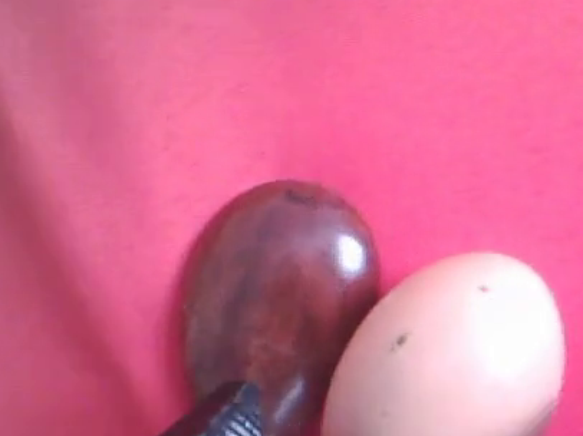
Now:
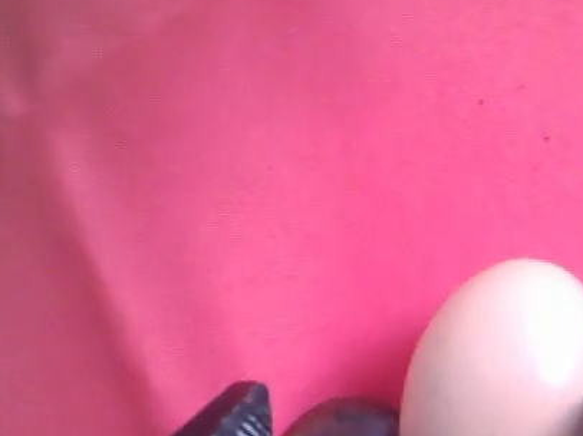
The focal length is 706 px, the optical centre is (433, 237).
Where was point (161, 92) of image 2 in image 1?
out of view
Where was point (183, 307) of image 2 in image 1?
[55, 59]
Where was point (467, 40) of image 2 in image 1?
out of view
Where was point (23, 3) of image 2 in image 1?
out of view
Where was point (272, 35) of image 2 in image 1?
out of view
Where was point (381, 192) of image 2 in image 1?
out of view
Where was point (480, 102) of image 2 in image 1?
out of view
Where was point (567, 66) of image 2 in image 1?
out of view
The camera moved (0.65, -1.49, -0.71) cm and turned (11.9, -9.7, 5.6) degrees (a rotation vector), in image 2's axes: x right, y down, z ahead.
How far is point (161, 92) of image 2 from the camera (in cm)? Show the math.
In image 1: out of view, so can't triangulate
Depth ≈ 17.7 cm
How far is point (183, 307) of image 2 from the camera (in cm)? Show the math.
In image 1: (55, 59)
Lens distortion: small
Corrected for the turn = (55, 59) rotated by (-11.9, 9.7, -5.6) degrees = (197, 245)
Disparity in y = 245 − 307 = -62 px
Pixels from centre = 245 − 237 = 8 px
Depth = (focal length × move down − pixels from centre × move ahead) ÷ disparity = (706 × (-1.49) − 8 × (-0.71)) ÷ (-62) = (-1051.94 − (-5.68)) ÷ (-62) = -1046.26 ÷ (-62) = 16.9 cm
